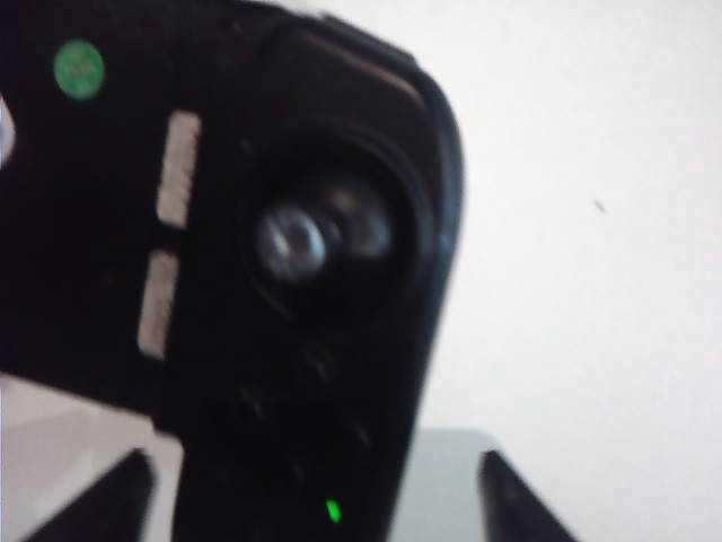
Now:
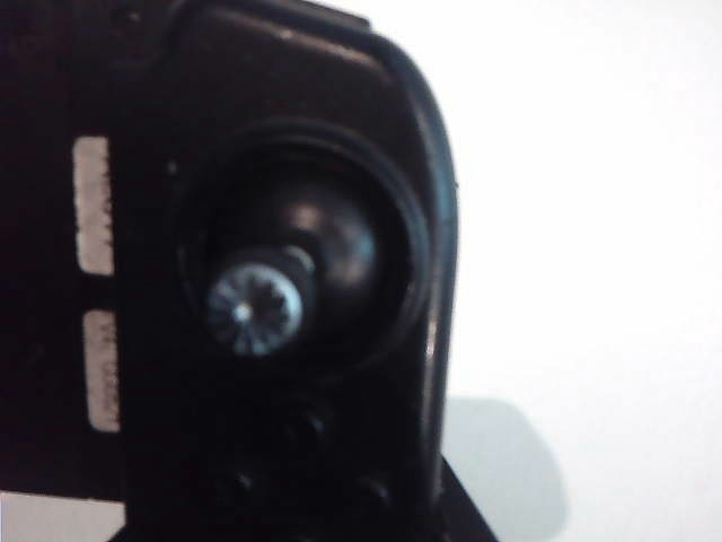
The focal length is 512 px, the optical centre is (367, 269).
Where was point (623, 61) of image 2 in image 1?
out of view
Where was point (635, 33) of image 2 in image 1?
out of view
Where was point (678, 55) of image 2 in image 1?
out of view
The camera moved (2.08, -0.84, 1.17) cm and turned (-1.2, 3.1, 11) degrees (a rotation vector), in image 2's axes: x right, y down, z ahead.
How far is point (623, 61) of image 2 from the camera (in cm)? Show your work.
Same point in image 1: out of view, so can't triangulate
Estimated depth ≈ 8.9 cm
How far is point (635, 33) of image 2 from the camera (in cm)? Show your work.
Same point in image 1: out of view, so can't triangulate
Estimated depth ≈ 8.8 cm
